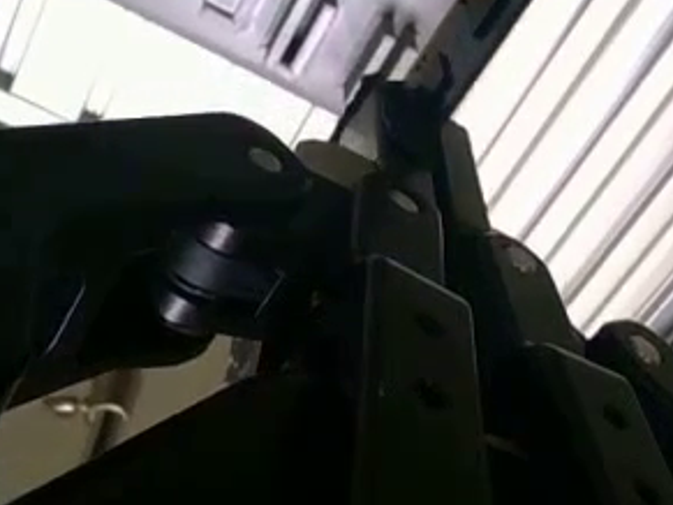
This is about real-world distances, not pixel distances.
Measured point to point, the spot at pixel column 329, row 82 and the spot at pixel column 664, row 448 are 29.2 cm apart.
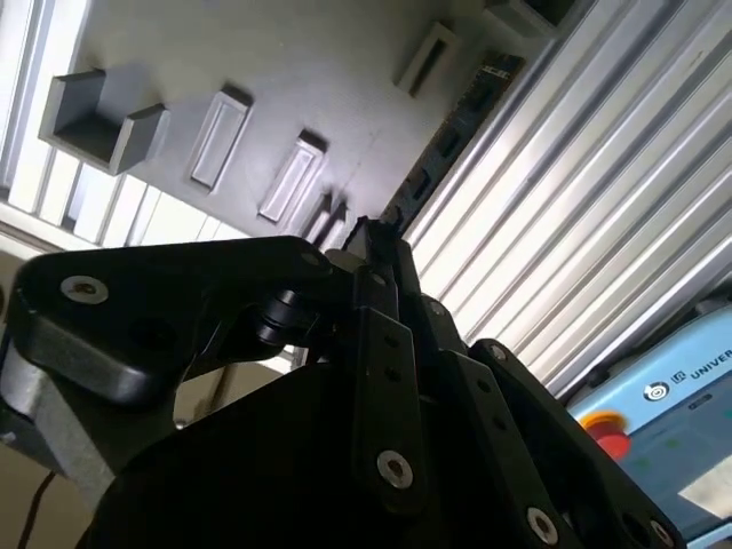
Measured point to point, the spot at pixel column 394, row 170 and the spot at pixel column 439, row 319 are 16.4 cm apart.
